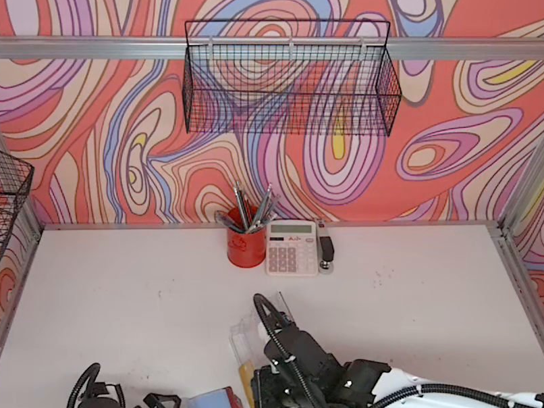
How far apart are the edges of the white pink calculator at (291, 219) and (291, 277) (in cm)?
16.6
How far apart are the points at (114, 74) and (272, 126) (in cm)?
34.5
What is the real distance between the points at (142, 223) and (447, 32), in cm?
80.8
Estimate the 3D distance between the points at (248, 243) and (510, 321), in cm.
59.6
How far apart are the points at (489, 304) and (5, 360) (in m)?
1.038
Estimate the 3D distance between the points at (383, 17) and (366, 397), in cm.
71.8
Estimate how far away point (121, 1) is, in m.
0.884
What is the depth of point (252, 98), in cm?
105.3
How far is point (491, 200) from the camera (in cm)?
125.3
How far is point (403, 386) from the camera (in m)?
0.578
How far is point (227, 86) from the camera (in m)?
1.024
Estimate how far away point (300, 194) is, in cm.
123.1
